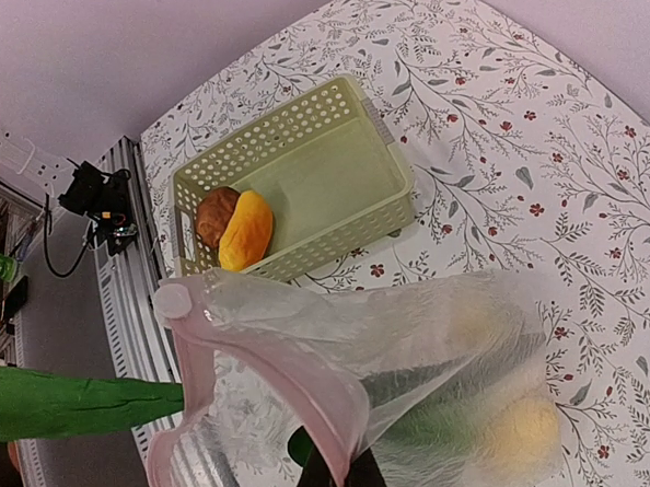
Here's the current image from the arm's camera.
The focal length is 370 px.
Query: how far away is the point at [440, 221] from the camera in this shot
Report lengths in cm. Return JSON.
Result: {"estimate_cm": 41.9}
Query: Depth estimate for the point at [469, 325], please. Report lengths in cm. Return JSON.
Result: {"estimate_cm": 30.6}
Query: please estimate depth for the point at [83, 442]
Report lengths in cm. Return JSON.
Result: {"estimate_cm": 48.3}
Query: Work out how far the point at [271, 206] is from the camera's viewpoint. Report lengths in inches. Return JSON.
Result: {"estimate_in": 20.2}
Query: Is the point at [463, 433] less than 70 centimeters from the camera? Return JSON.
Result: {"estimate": true}
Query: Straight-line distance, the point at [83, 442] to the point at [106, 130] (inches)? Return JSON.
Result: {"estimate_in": 25.7}
